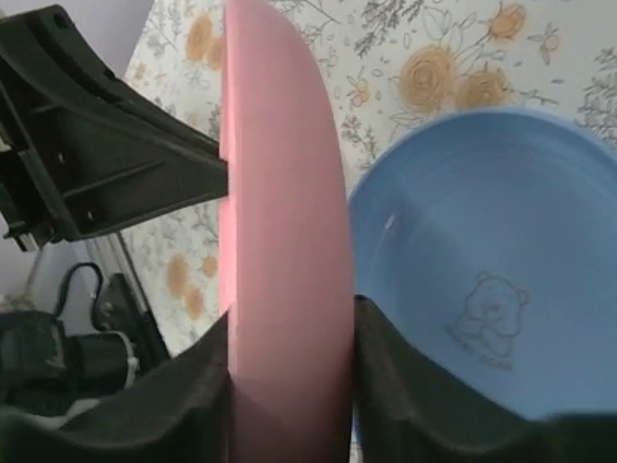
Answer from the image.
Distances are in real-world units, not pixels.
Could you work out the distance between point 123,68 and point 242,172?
65.7cm
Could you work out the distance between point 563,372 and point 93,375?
41.7cm
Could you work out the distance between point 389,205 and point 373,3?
14.0cm
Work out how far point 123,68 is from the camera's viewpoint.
70.6cm
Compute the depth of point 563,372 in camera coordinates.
27.1cm
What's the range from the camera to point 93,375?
53.7cm
